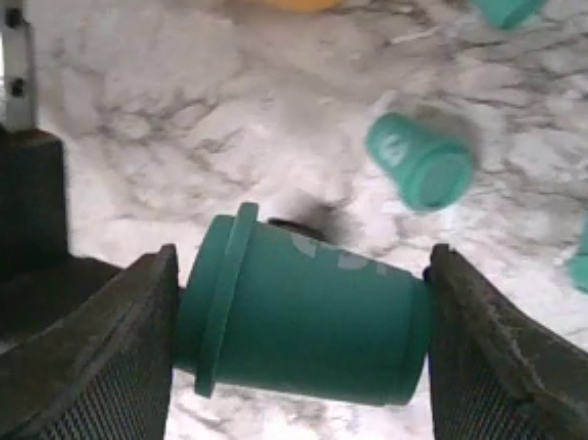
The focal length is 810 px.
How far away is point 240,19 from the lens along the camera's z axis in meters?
0.448

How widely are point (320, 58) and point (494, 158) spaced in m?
0.111

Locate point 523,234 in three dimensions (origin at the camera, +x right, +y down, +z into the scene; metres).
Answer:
(0.098, 0.006, 0.343)

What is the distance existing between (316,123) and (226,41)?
83 millimetres

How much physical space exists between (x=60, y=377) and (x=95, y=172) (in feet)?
1.346

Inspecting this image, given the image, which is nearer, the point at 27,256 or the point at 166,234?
the point at 27,256

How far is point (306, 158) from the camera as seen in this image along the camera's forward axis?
0.408 m

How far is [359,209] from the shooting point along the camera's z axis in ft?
1.267

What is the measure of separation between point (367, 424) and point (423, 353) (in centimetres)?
23.3

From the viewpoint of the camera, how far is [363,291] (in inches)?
5.55

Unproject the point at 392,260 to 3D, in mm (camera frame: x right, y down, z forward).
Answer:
(45, 19, 373)

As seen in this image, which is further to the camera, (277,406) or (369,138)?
(277,406)

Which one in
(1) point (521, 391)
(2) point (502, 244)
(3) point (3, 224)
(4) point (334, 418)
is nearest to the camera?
(1) point (521, 391)

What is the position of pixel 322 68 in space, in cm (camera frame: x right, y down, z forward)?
(1.5, -7.9, 41.3)

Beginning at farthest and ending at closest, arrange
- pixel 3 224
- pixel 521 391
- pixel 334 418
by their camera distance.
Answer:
pixel 334 418 > pixel 3 224 > pixel 521 391

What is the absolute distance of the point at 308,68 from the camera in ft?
1.370

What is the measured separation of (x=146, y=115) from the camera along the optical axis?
47.2 cm

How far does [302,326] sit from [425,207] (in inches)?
8.73

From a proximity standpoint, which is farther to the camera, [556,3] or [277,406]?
[277,406]

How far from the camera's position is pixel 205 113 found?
449mm

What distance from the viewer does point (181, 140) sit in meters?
0.455

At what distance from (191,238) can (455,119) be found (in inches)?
6.19

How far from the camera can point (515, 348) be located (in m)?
0.095
